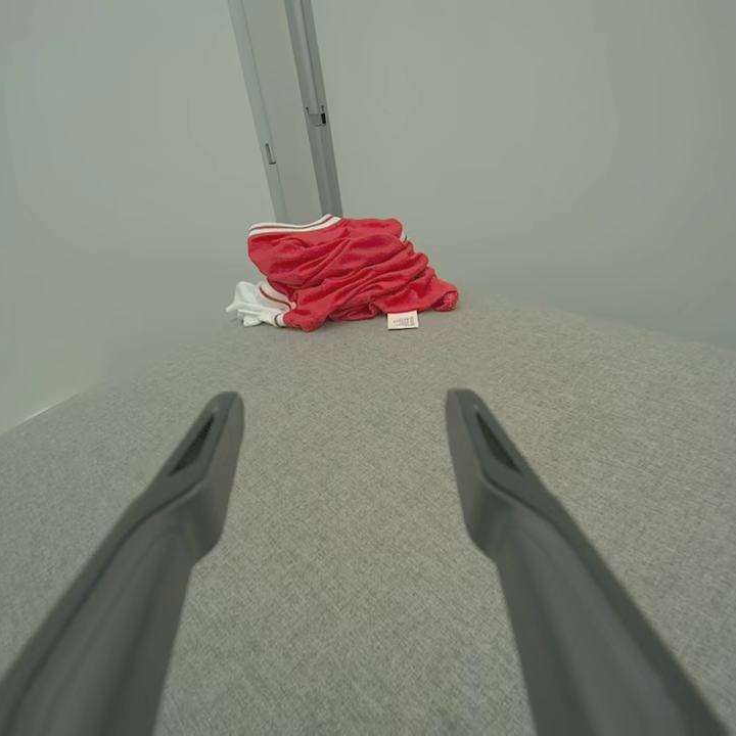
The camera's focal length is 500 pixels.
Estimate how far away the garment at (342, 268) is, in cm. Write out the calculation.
Actual span ≈ 15.6 cm
Edge pixels: (267, 279), (426, 256)
Apparent span = √((426 − 267)² + (279 − 256)²) = 161 px
Distance from the camera = focal length × actual span / apparent span = 500 × 15.6 / 161 = 48.4 cm
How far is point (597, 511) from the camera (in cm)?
22.8
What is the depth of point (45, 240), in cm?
73.4
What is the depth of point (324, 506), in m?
0.265
